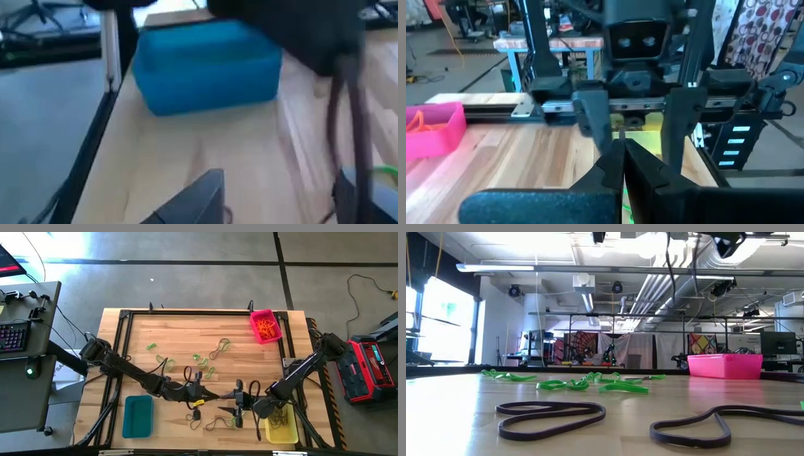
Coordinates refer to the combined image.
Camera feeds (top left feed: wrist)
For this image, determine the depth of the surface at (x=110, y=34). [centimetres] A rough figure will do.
55
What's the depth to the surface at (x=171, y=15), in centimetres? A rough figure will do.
73
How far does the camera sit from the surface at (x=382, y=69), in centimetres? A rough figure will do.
48
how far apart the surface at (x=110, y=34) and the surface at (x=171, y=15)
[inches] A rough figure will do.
8
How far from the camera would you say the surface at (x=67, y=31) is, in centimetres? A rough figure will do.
66
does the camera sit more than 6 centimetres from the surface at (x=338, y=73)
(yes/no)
Yes
